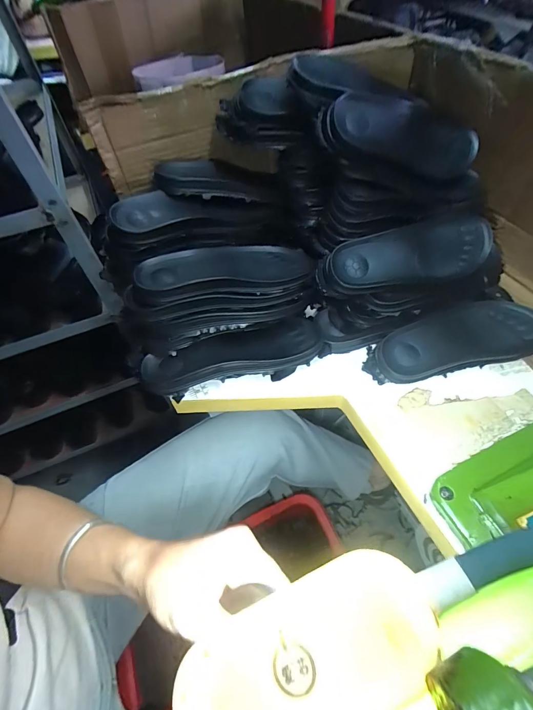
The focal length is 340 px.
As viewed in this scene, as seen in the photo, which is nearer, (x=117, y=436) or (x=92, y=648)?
(x=92, y=648)

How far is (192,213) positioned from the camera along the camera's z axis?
1.496ft

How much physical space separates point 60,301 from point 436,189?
2.283ft

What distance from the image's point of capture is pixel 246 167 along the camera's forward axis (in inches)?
23.34

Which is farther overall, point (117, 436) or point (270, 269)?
point (117, 436)

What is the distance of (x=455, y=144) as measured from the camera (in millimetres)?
476

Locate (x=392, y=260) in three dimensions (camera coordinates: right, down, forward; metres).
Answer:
(0.169, -0.126, 0.459)

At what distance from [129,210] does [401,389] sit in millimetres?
427

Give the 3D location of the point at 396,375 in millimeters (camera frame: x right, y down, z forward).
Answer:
(169, 27, 447)

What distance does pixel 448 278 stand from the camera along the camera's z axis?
1.570 feet

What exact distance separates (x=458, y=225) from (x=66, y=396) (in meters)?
0.953

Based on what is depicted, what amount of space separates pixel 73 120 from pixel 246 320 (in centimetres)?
111.7

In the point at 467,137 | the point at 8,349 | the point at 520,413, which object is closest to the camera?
the point at 520,413

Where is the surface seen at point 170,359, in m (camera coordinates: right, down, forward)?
(-0.124, 0.006, 0.444)

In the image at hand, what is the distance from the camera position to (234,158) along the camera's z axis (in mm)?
556

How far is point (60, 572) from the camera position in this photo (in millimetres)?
288

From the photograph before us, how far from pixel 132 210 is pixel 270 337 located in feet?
0.815

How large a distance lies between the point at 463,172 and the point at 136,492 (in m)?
0.657

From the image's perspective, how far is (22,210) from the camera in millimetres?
525

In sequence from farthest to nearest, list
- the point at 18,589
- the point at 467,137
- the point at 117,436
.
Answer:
the point at 117,436 > the point at 467,137 > the point at 18,589

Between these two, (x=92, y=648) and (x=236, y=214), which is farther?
(x=236, y=214)

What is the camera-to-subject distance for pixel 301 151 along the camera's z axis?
497mm

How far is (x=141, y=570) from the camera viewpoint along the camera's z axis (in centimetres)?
24.0
